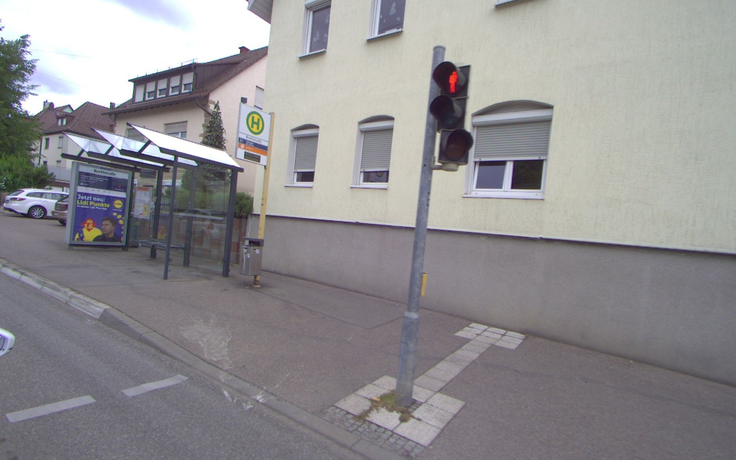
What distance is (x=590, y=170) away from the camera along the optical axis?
5.67 m

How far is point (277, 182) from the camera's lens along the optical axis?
9725 mm

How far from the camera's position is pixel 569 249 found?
5708 millimetres

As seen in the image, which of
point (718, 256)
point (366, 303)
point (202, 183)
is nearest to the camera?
point (718, 256)

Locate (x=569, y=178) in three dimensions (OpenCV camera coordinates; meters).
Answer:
(3.07, -0.92, 5.82)

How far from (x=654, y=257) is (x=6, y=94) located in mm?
43572

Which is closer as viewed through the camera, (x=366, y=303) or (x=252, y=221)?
(x=366, y=303)

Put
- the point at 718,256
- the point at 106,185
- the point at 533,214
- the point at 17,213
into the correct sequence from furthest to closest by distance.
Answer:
1. the point at 17,213
2. the point at 106,185
3. the point at 533,214
4. the point at 718,256

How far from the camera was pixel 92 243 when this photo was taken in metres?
9.94

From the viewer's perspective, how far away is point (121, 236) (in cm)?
1051

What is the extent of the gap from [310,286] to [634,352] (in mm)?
5871

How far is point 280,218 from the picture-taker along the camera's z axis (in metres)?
9.53

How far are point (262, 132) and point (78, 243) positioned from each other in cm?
612

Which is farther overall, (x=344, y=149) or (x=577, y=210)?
(x=344, y=149)

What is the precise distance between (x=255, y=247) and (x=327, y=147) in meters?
2.79

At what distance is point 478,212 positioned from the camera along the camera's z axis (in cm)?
661

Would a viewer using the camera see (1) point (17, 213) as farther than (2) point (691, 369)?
Yes

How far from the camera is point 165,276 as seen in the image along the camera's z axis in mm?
7556

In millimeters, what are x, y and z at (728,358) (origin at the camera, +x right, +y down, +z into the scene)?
(4418, 1397, 4664)

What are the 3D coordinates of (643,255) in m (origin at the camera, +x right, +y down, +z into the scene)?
(3.75, 0.19, 5.19)

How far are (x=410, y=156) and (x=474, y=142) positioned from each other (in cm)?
439

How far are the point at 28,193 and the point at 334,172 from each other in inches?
767

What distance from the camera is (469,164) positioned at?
3.22 meters
